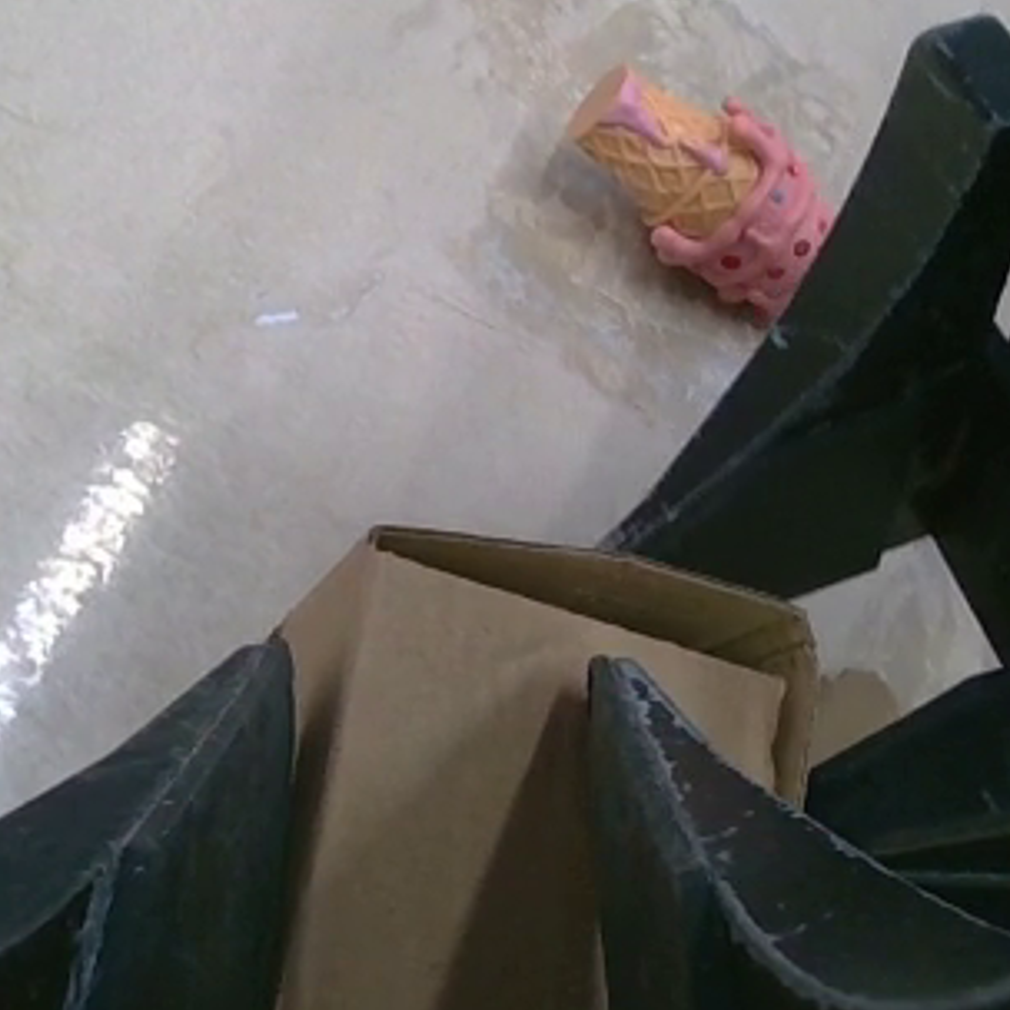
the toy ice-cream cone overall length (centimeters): 4.3
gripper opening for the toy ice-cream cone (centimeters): 2.5
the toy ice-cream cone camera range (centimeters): 29.3
